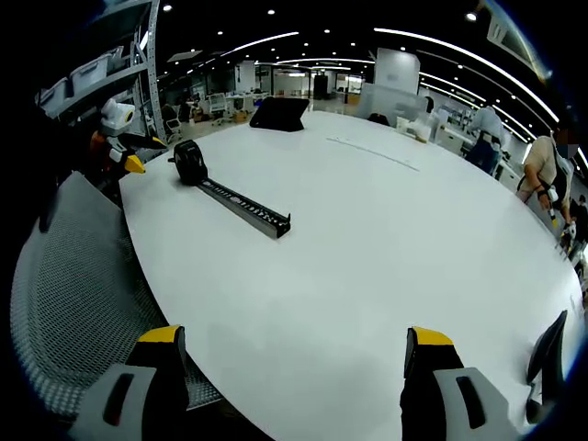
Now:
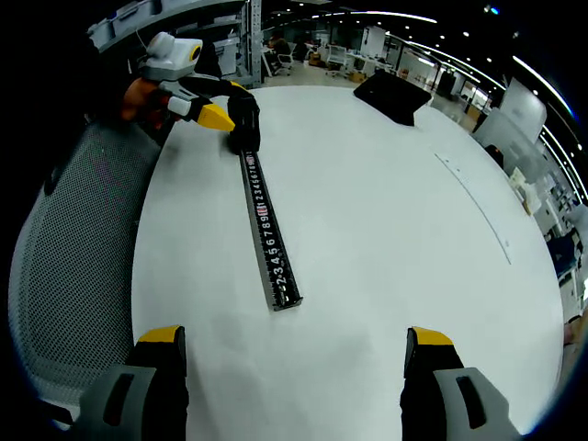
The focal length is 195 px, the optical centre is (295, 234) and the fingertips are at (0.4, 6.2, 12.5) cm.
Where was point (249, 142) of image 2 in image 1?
[200, 175]
